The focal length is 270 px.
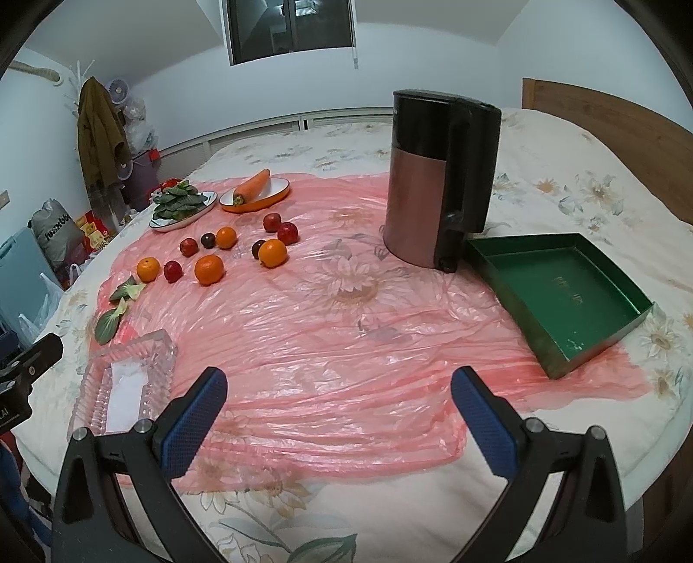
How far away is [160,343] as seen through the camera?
0.831 ft

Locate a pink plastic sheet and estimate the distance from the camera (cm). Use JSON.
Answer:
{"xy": [329, 329], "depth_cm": 26.6}

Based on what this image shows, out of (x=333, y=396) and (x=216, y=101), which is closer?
(x=333, y=396)

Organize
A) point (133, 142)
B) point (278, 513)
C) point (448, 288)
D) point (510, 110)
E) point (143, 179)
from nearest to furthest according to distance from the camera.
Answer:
1. point (278, 513)
2. point (448, 288)
3. point (510, 110)
4. point (133, 142)
5. point (143, 179)

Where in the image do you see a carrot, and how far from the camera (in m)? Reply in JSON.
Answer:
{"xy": [256, 193], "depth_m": 0.549}

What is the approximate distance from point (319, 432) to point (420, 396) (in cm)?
8.4

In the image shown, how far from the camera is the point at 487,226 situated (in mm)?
421

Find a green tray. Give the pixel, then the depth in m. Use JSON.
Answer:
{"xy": [559, 295], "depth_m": 0.279}

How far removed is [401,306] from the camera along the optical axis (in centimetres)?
28.9

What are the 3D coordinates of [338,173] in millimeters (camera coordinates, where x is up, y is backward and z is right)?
(305, -646, -2)

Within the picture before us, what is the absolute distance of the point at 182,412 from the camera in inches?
2.73

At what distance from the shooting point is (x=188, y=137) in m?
1.677

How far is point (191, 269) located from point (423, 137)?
38.5cm

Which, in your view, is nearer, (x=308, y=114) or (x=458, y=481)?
(x=458, y=481)

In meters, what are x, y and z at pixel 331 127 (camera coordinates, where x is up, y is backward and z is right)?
(0.910, -1.290, -0.040)

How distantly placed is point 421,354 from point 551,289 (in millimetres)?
244

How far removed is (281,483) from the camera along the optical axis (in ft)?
0.491

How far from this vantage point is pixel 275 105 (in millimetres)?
1620

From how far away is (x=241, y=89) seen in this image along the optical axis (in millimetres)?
1493

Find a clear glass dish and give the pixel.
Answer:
(126,381)

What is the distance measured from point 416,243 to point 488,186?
0.469 feet
